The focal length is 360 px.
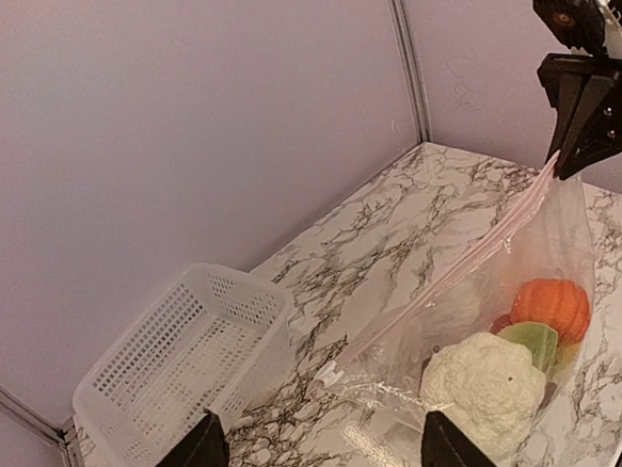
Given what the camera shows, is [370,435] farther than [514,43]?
No

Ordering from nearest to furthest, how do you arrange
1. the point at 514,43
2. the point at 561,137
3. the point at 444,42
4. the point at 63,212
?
the point at 561,137 < the point at 63,212 < the point at 514,43 < the point at 444,42

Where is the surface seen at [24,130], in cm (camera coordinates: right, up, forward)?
(-44.3, 16.2, 42.0)

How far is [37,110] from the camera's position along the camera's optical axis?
426 millimetres

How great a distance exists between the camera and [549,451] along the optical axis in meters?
0.303

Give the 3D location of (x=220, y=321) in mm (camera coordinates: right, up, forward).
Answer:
(-170, -164, 646)

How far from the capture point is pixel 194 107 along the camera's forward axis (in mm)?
590

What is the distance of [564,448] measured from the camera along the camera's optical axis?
0.976 feet

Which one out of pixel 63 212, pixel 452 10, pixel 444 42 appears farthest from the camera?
pixel 444 42

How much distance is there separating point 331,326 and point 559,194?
0.420 m

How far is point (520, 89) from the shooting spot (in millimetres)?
680

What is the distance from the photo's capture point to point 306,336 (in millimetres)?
570

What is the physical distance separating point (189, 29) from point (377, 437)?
693mm

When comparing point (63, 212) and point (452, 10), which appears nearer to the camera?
point (63, 212)

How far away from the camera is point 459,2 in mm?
663

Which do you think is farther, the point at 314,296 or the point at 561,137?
the point at 314,296

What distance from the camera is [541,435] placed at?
323 mm

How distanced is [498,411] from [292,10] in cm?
74.1

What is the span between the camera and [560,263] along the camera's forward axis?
25.0cm

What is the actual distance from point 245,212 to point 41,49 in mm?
493

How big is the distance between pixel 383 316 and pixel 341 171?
40.9cm

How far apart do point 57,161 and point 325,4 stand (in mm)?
614

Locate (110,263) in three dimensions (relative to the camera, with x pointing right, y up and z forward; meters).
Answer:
(-0.356, -0.051, 0.570)
